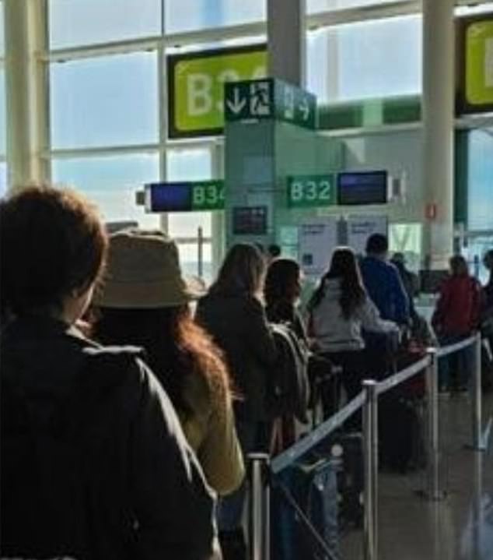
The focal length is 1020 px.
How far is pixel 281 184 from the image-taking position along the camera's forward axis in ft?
40.8

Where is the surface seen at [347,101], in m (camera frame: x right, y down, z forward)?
(1.55, -2.72, 15.63)

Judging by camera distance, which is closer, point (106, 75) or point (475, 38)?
point (475, 38)

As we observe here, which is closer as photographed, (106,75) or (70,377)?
(70,377)

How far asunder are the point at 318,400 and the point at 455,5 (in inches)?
378

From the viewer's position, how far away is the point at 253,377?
4.02m

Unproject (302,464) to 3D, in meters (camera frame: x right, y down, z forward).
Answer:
(0.17, 0.57, 3.15)

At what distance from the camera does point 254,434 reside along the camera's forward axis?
4.11 m

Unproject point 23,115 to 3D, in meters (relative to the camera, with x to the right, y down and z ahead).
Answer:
(-3.92, -2.88, 18.00)

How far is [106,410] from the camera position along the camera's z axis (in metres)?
1.43

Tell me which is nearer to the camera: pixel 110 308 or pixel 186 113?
pixel 110 308

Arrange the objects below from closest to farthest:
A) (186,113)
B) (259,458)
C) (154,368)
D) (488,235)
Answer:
(154,368) < (259,458) < (488,235) < (186,113)

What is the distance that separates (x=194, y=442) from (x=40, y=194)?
0.76 m

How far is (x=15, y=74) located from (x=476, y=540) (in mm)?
14994

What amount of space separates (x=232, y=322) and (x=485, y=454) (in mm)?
3277

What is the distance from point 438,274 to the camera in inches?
505

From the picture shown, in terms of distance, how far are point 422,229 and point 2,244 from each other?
12.9 meters

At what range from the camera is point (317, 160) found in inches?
554

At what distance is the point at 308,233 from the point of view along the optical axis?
11.0 m

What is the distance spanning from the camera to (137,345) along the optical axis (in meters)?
2.08

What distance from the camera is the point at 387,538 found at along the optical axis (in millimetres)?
4785

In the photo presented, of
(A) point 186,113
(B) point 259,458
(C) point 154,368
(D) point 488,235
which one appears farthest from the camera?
(A) point 186,113

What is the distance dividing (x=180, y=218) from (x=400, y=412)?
38.9ft
